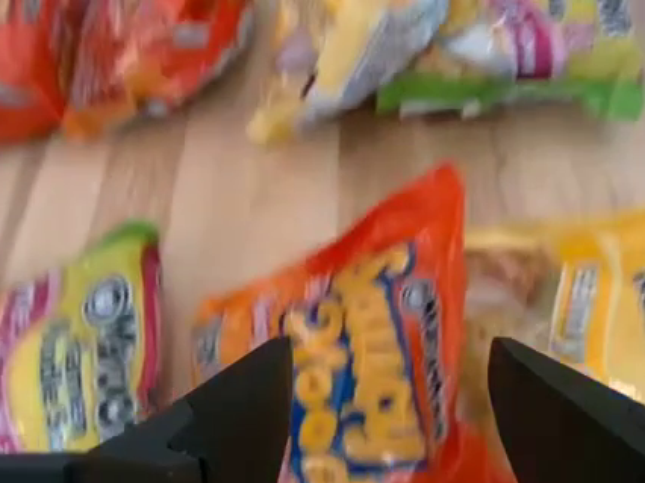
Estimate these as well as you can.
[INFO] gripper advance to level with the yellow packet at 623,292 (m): 0.047
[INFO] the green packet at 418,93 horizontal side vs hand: right
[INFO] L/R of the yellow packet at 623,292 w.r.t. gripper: right
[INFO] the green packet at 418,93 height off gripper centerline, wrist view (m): 0.055 up
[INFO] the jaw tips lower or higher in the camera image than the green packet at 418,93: lower
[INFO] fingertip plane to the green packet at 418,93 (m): 0.159
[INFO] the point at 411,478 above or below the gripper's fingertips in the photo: below
